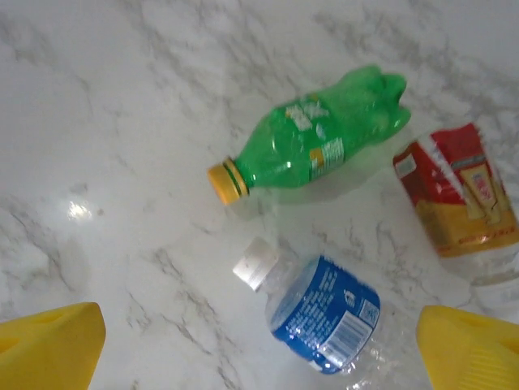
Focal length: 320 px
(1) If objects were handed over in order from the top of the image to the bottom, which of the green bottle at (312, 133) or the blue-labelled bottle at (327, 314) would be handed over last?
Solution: the blue-labelled bottle
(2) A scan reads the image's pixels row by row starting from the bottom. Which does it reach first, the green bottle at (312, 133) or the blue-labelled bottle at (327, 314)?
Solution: the blue-labelled bottle
